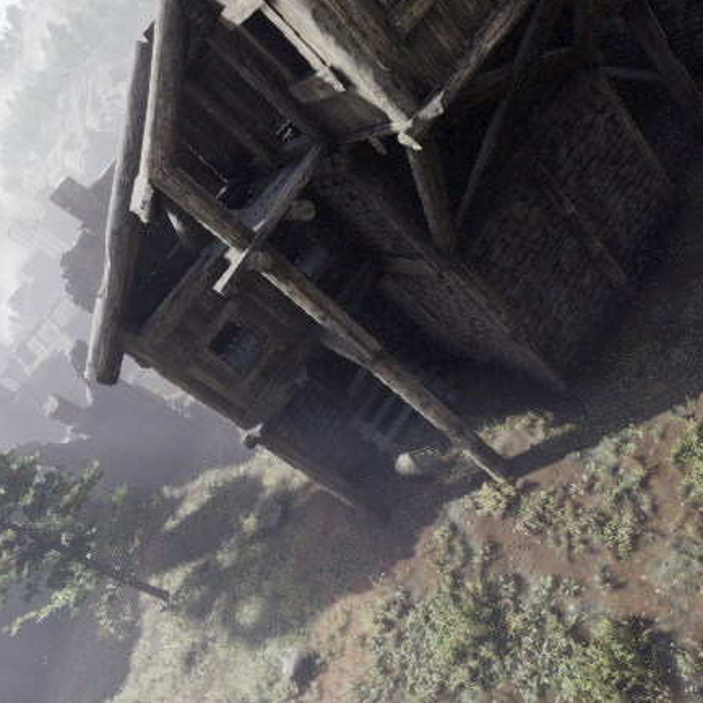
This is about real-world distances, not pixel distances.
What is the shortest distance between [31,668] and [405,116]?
25.8 metres

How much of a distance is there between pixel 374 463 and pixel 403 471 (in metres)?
1.91

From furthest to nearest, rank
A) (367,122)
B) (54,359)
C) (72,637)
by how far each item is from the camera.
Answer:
(54,359)
(72,637)
(367,122)

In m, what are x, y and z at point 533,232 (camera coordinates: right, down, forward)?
(3.61, -2.36, 9.95)

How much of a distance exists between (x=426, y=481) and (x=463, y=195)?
7264mm

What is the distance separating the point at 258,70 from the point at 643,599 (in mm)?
9727

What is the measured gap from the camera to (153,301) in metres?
11.9

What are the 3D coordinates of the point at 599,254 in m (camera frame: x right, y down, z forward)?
(5.29, -2.08, 10.62)

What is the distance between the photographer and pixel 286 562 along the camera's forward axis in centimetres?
1514

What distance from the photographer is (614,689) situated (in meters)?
7.31

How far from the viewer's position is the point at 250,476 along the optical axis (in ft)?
65.5

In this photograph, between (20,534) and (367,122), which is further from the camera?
(20,534)

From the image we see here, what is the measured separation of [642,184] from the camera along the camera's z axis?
10.9 metres

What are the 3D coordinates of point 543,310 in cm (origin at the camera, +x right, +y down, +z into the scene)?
(395, -85, 1040)

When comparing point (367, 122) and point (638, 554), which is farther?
point (638, 554)

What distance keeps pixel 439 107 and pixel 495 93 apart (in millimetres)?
2279

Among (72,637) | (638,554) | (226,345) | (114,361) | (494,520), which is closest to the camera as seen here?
(638,554)

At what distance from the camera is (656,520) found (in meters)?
8.28

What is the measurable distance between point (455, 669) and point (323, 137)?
9430mm

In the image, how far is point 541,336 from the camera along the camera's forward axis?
1050 centimetres

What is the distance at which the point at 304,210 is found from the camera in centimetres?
775

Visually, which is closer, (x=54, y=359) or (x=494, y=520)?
(x=494, y=520)

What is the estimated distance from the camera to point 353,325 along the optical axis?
8856 millimetres
